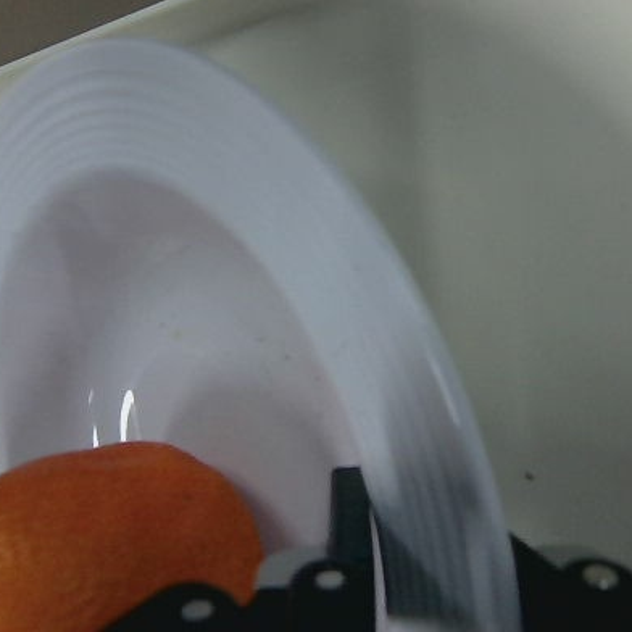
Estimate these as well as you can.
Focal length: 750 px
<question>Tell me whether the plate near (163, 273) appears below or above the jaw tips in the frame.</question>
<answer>above</answer>
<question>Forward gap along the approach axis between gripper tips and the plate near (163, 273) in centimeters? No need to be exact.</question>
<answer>4 cm</answer>
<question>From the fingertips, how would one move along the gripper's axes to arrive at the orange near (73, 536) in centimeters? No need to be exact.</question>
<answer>left 7 cm, down 1 cm, forward 0 cm</answer>
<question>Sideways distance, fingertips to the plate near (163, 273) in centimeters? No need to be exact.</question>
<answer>left 6 cm</answer>
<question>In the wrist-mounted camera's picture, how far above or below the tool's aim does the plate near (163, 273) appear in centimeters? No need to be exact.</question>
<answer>up 5 cm</answer>
